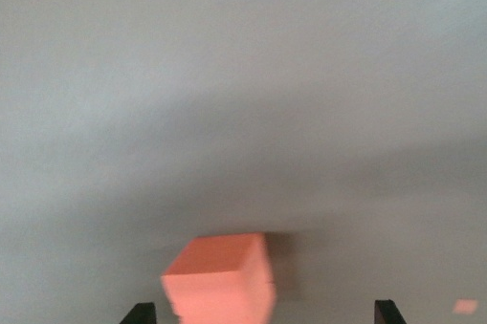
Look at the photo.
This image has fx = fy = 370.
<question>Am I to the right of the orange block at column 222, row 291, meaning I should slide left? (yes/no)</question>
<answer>Yes.</answer>
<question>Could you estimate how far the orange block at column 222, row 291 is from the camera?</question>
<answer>24.3 centimeters.</answer>
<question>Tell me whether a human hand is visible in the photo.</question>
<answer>No</answer>
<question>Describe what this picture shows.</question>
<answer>An orange-red block rests on a plain grey surface, with dark gripper tips at the bottom edge and a small flat-looking orange-pink patch at the lower right.</answer>
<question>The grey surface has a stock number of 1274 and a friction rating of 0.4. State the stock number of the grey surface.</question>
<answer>The stock number of the grey surface is 1274.</answer>
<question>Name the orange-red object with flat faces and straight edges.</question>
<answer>a block</answer>
